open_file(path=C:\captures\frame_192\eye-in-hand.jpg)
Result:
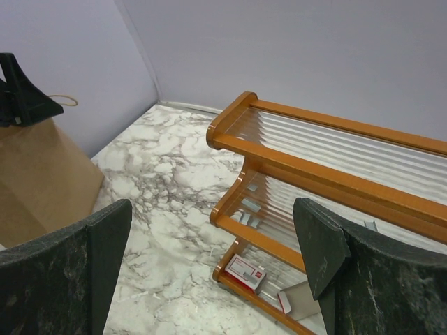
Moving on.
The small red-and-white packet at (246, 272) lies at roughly 496 millimetres from the camera.
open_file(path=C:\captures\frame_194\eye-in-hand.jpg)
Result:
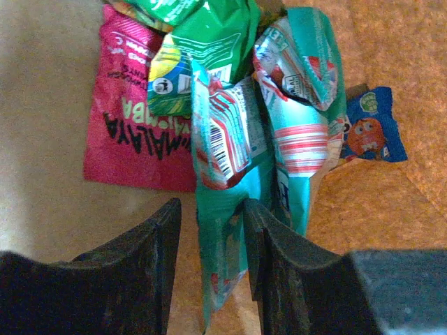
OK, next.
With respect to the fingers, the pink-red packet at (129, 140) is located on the left.
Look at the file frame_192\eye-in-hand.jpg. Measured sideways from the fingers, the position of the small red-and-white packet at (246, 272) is 47 millimetres right.
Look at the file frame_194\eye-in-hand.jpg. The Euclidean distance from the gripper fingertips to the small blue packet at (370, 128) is 149 millimetres.
